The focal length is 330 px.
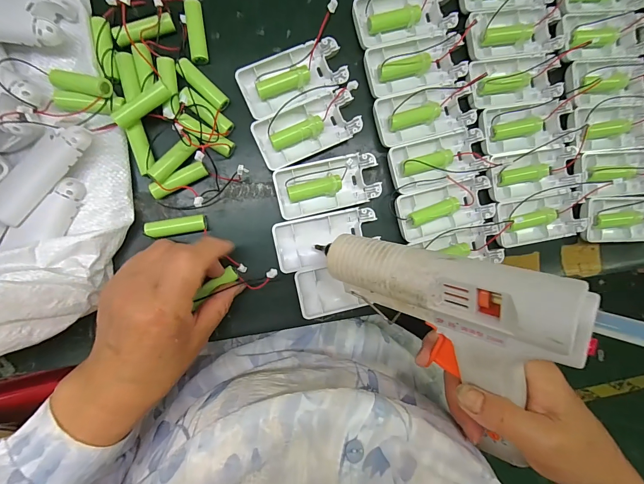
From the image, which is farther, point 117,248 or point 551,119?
point 551,119

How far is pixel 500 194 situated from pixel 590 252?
0.118 meters

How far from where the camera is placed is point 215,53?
29.4cm

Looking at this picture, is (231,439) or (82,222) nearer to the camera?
(231,439)

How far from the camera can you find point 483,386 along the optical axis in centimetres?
22.8

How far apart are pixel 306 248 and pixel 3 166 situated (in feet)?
0.833

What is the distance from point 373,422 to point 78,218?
0.276m

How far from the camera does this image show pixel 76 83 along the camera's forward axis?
0.275 metres

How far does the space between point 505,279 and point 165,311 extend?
0.206m

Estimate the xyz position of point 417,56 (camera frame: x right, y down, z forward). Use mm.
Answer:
(87, -169, 299)

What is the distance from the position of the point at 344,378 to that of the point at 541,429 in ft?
0.451

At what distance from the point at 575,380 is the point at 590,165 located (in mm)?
1187

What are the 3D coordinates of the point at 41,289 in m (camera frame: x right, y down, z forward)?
(-0.193, 0.033, 0.226)

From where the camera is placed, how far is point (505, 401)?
0.217 meters

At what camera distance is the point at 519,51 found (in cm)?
31.3

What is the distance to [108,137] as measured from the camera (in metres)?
0.277

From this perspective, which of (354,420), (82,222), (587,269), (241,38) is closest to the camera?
(354,420)

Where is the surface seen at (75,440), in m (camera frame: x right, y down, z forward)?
(-0.163, 0.131, 0.217)

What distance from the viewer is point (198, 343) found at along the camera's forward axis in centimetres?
24.9

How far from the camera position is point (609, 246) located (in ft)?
1.122

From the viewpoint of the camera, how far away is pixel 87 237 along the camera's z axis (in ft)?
0.842

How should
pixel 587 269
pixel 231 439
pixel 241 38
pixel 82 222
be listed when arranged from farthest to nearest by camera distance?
1. pixel 587 269
2. pixel 241 38
3. pixel 82 222
4. pixel 231 439

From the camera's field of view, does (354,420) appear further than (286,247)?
No
